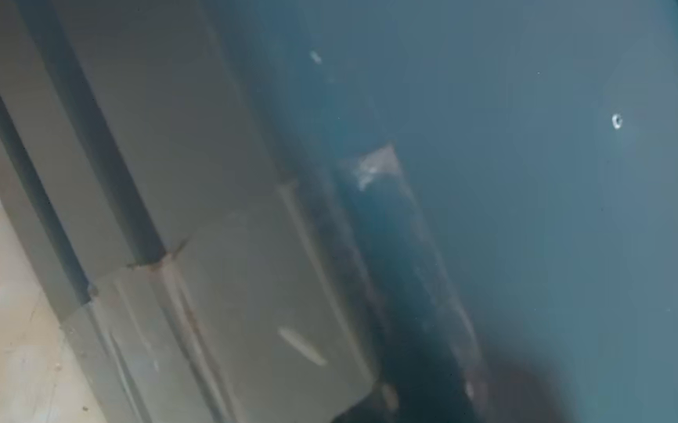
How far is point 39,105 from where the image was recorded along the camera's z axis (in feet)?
0.548

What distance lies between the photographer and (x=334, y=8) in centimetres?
8.3

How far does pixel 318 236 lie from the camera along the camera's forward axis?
0.077 meters

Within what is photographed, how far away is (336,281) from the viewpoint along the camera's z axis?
0.077 meters

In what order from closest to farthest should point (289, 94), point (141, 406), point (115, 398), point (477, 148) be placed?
point (289, 94) < point (477, 148) < point (141, 406) < point (115, 398)

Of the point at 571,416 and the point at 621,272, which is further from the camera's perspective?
the point at 621,272

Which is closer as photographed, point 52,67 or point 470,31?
point 470,31

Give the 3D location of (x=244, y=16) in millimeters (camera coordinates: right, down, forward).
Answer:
(-13, -26, 77)

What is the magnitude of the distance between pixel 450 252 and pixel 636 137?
88 millimetres

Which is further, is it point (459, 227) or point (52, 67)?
point (52, 67)

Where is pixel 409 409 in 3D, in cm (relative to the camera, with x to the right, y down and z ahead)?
(1.0, 2.6, 7.4)

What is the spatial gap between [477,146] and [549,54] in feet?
0.135

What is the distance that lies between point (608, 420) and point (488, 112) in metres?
0.064

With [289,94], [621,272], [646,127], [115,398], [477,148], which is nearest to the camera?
[289,94]

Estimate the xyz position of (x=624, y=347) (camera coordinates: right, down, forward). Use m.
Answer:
(0.065, 0.029, 0.111)

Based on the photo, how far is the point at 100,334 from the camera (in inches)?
8.10

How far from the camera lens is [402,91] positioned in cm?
8.8

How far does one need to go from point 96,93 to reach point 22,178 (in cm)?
9.9

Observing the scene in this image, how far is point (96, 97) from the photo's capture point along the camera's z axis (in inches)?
5.15

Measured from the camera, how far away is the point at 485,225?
9.4cm

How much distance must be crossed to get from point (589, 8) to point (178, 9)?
0.111m

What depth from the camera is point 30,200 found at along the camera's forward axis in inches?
8.29

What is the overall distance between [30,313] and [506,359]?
22.4cm
